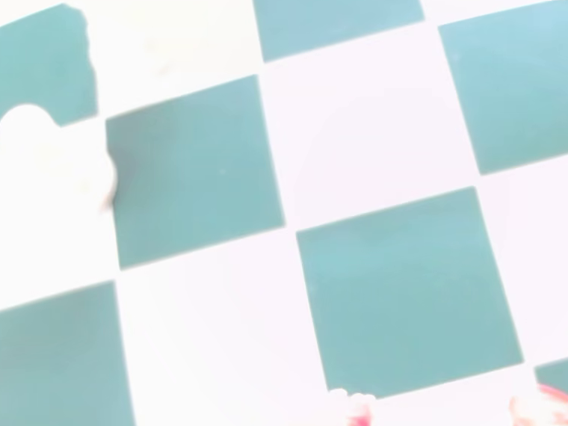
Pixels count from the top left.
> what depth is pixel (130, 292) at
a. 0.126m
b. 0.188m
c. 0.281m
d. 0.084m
b
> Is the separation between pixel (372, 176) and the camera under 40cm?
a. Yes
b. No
a
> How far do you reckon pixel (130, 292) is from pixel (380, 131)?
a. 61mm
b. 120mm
a
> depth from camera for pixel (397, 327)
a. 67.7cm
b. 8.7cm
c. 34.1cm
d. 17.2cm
d
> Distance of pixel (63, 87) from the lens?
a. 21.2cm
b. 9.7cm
a
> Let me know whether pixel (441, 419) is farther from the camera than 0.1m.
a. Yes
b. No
a
